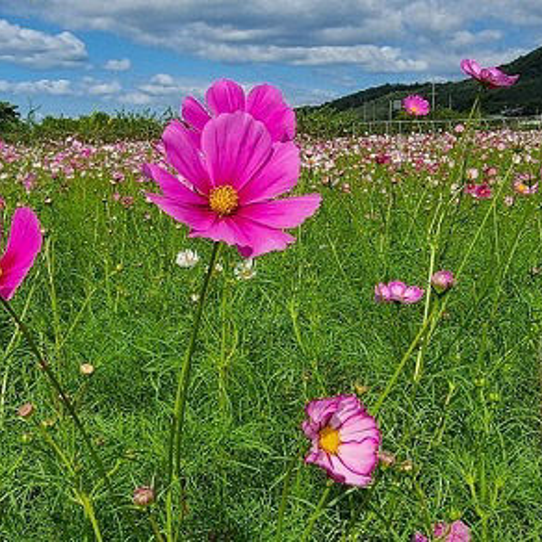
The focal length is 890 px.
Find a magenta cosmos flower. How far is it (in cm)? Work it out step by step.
Position in the image: (232, 184)
Edges: (164, 147), (303, 219)
Apparent size = √((303 − 164)² + (219 − 147)²) = 157 px
Actual size ≈ 7.4 cm
Distance from the camera = focal length × actual size ÷ apparent size = 890 × 7.4 ÷ 157 = 41.9 cm
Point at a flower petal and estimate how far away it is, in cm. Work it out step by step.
Position in the image: (283, 210)
Edges: (240, 216), (320, 205)
Apparent size = √((320 − 240)² + (216 − 205)²) = 81 px
Actual size ≈ 3.7 cm
Distance from the camera = focal length × actual size ÷ apparent size = 890 × 3.7 ÷ 81 = 40.7 cm
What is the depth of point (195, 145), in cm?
42.6
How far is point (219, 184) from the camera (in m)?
0.421
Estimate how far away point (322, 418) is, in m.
0.455
